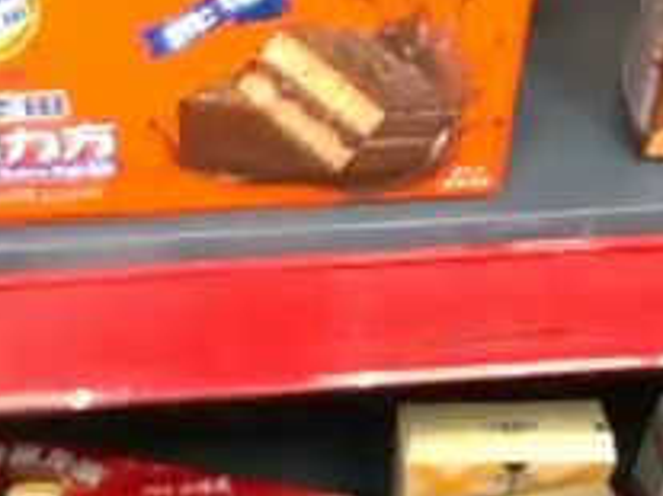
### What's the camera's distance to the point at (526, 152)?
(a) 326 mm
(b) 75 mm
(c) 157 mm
a

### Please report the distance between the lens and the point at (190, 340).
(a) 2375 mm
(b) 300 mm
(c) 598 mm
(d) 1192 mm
b

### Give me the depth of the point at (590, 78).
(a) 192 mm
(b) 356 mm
b

